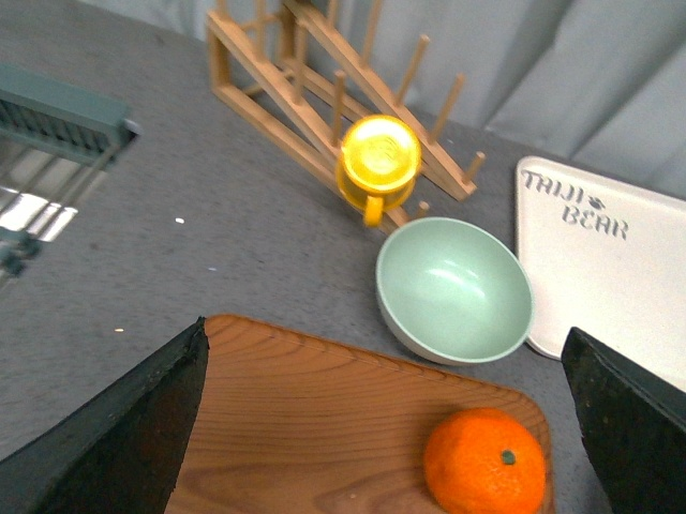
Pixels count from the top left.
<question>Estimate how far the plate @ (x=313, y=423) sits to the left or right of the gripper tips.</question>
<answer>3.2 cm left.</answer>
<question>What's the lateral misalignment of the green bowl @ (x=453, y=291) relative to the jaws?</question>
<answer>9.6 cm right.</answer>
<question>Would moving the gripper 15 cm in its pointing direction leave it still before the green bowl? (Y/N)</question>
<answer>Y.</answer>
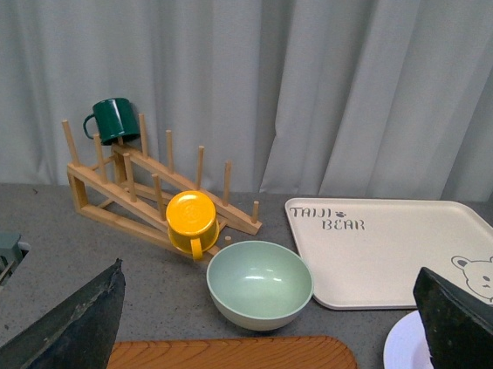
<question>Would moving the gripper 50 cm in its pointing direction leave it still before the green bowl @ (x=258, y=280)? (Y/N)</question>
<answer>N.</answer>
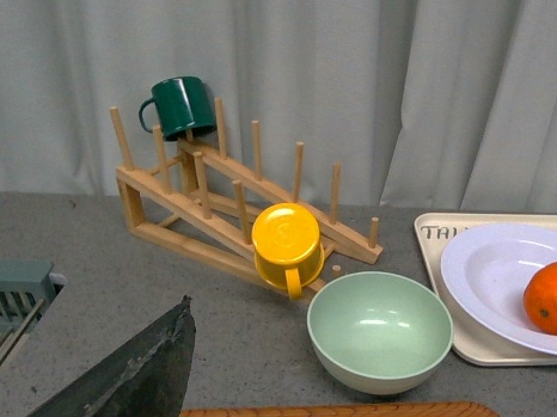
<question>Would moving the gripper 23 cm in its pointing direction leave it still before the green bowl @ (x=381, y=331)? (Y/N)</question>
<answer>Y.</answer>
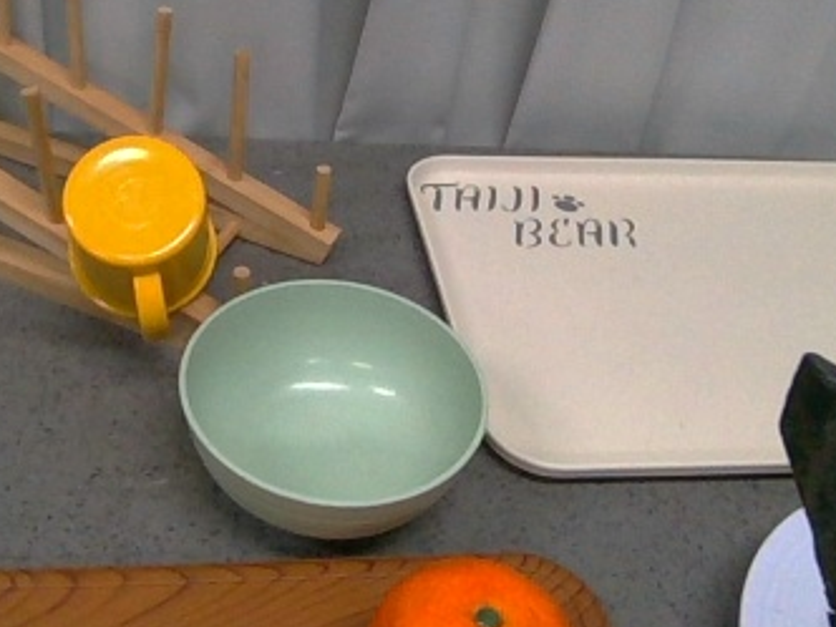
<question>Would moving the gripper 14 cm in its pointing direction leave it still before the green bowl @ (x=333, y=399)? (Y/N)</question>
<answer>Y.</answer>
